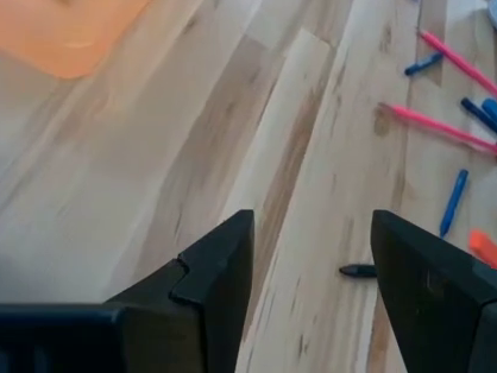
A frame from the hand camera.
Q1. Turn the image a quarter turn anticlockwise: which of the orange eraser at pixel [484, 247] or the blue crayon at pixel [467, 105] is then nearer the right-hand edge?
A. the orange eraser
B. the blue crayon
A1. A

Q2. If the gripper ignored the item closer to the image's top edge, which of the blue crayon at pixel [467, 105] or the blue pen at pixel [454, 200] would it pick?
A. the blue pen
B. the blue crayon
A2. A

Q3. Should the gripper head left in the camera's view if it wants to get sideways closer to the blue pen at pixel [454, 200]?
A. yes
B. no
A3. B

